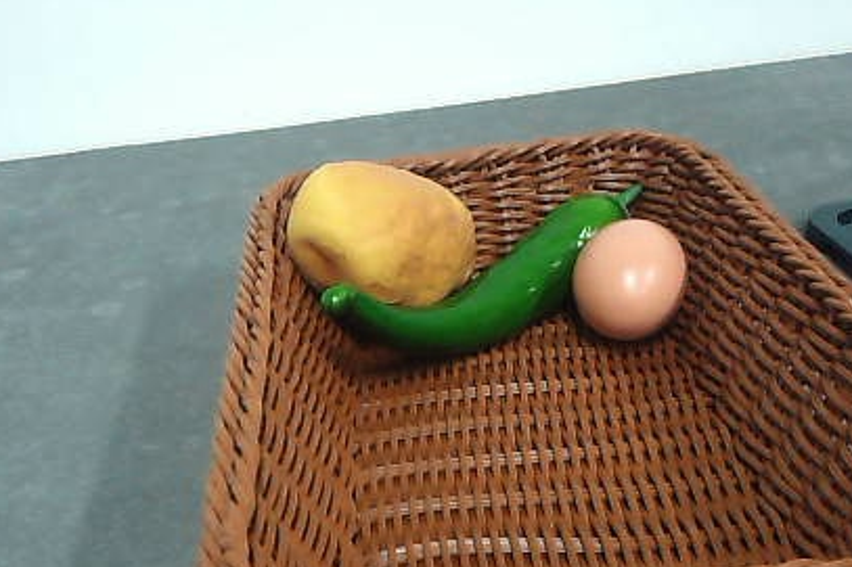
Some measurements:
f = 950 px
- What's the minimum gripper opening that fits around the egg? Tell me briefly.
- I'd say 46 mm.
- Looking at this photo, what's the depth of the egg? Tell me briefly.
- The egg sits about 356 mm away.
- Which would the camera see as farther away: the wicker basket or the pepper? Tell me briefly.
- It would be the pepper.
